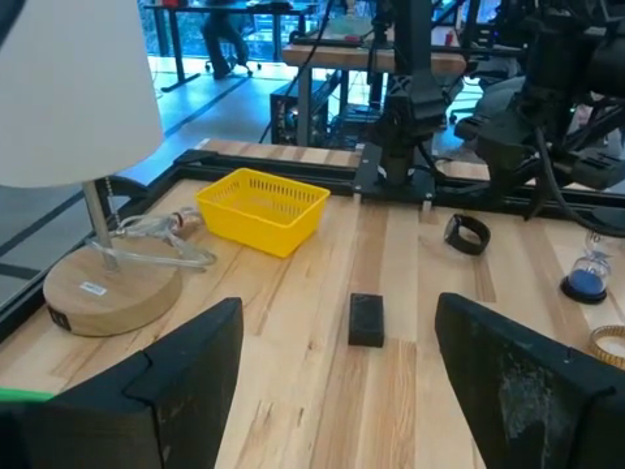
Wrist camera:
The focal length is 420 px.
> Figure out the distance from the fingertips to the lamp shade at (59, 123).
(A) 12.0 inches
(B) 26.3 inches
(C) 57.6 inches
A
